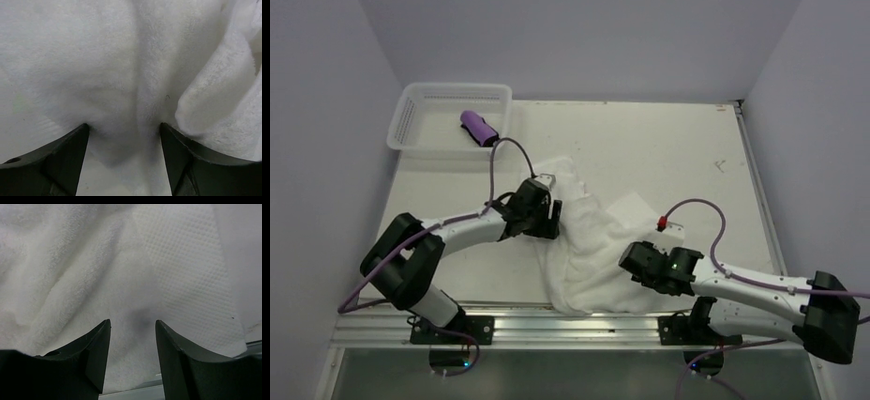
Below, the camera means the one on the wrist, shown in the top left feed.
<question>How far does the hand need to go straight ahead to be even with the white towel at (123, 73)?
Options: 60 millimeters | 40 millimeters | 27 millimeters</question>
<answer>27 millimeters</answer>
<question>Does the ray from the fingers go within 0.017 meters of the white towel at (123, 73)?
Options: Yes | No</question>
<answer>No</answer>
